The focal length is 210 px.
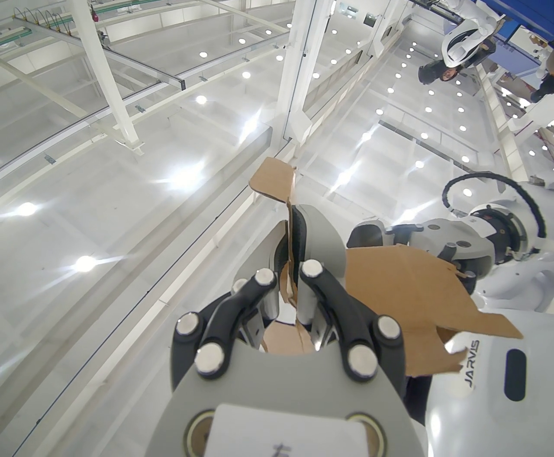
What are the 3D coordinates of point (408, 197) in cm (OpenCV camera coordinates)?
(278.1, -49.6, 450.7)

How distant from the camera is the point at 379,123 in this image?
5.530 metres

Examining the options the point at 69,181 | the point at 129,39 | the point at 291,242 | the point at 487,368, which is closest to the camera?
the point at 291,242

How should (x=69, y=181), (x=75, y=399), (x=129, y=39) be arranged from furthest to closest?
1. (x=129, y=39)
2. (x=69, y=181)
3. (x=75, y=399)

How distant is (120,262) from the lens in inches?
141.91

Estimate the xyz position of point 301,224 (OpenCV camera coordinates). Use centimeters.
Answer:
(1.1, 0.2, 11.1)

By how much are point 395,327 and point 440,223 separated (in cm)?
22.4

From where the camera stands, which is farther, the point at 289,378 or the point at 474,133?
the point at 474,133

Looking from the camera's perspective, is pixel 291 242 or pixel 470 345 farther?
pixel 470 345

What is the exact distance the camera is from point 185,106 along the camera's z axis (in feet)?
15.639

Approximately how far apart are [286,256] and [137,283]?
457.0 centimetres

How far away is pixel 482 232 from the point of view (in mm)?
206

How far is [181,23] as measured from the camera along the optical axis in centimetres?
499.5

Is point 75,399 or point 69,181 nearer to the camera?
point 75,399

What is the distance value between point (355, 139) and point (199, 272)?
4868 mm

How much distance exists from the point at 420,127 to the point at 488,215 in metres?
6.729

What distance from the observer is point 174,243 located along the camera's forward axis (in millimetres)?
4022

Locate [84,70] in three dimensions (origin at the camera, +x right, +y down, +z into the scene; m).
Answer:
(-3.964, -3.010, 3.740)

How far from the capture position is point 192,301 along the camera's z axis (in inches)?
148.77

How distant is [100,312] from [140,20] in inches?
243.49

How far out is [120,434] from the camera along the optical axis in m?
2.758

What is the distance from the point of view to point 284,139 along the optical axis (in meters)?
5.145

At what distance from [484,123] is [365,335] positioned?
8180mm
